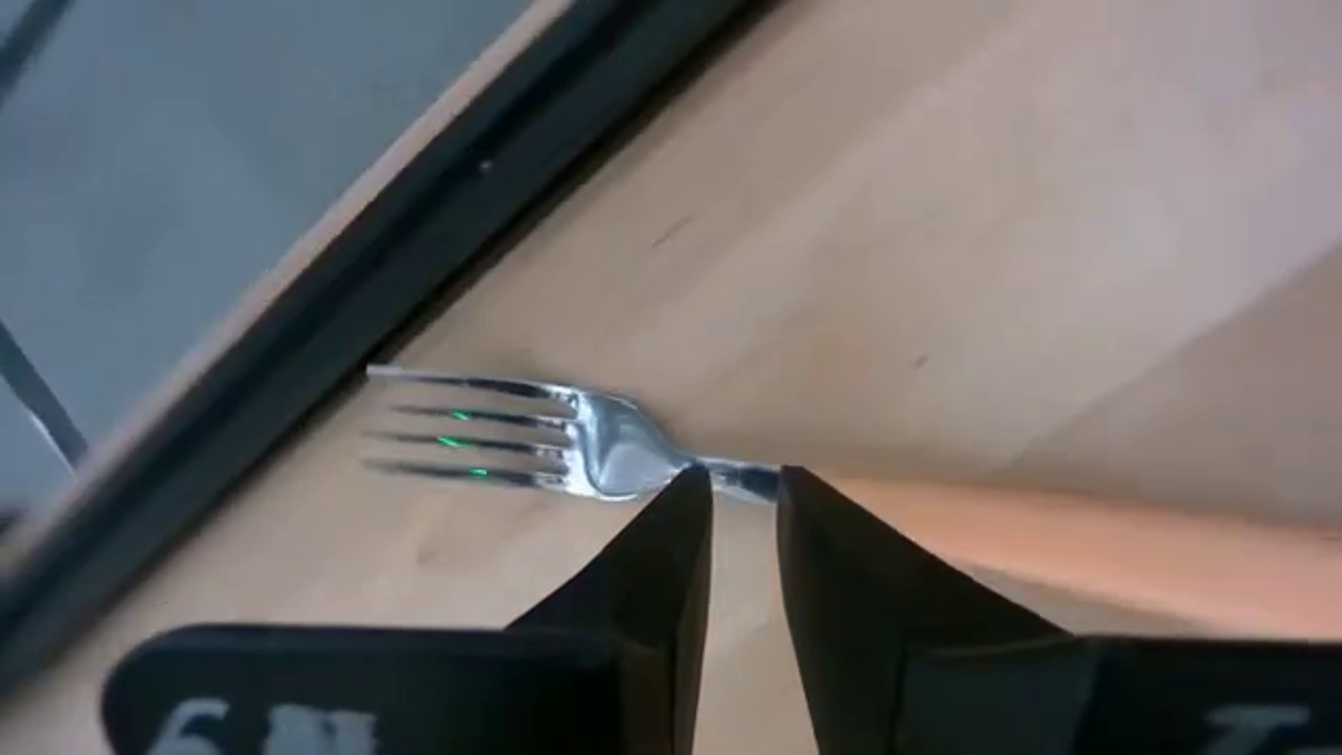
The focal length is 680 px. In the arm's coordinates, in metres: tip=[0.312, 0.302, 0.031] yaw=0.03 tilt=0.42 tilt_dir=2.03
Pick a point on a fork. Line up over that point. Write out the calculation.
Fork: at (623, 445)
Going straight down, the gripper lands at: (752, 484)
Error right in the image ≈ -0.026 m
Error up in the image ≈ 0.008 m
Image right, in the arm's axes = (cos(yaw), sin(yaw)) = (cos(0.03), sin(0.03)) = (1.000, 0.030)
Image up, in the arm's axes = (-sin(yaw), cos(yaw)) = (-0.030, 1.000)
Move = error right × image right + error up × image up = -0.026 × (1.000, 0.030) + 0.008 × (-0.030, 1.000) = (-0.026, 0.007) m
Goal = tip + move = (0.312, 0.302) + (-0.026, 0.007) = (0.286, 0.309) m
Length of the move = √((-0.026)² + 0.007²) = 0.027 m
Already lined up (within 0.02 m)? 0.027 ≥ 0.02, so no
